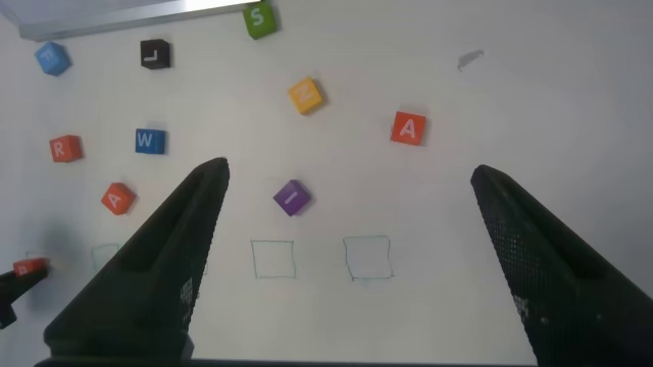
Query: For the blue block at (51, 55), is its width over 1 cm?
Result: Yes
